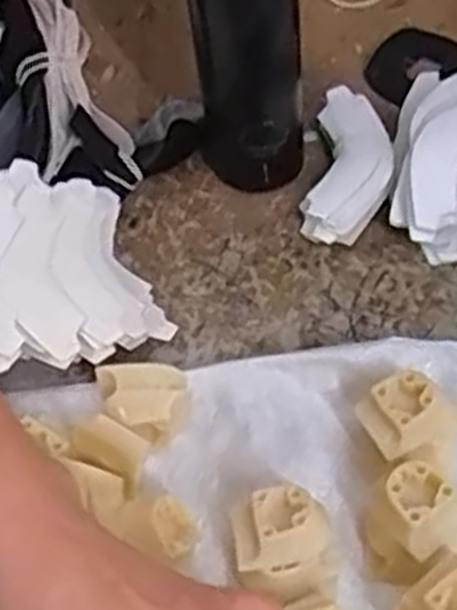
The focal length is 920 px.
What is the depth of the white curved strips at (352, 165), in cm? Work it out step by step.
Edges: (360, 93), (330, 245)
True span: about 10.4 cm
Span in the image = sqrt((360 - 330)^2 + (245 - 93)^2) = 155 px
Distance = focal length * true span / span in the image = 920 * 10.4 / 155 = 61.7 cm
